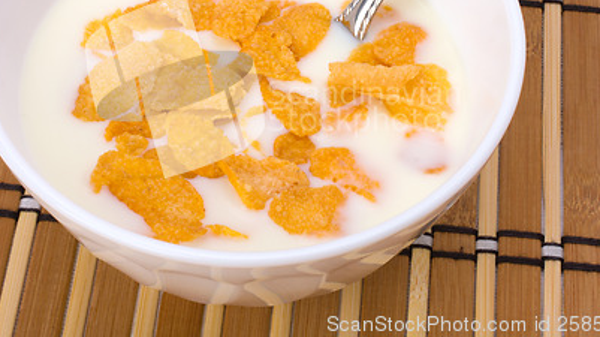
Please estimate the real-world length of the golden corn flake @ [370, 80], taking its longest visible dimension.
2.4 cm
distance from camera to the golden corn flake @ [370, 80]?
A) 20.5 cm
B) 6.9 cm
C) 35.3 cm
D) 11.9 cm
C
